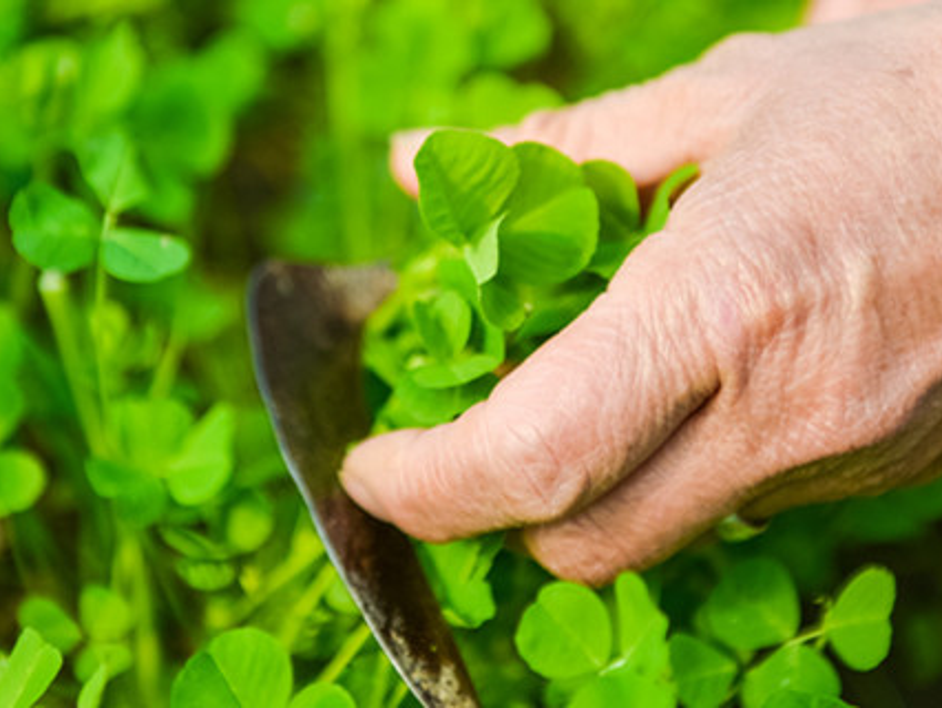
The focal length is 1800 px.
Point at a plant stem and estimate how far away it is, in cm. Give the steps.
Location: (74, 357)
Edge pixels: (47, 271), (100, 454)
Apparent size = √((100 - 47)² + (454 - 271)²) = 191 px
Actual size ≈ 3.8 cm
Distance from the camera = focal length × actual size / apparent size = 1800 × 3.8 / 191 = 35.8 cm
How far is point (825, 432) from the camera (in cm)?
31.2
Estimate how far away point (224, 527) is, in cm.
35.4
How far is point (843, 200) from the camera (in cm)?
30.8
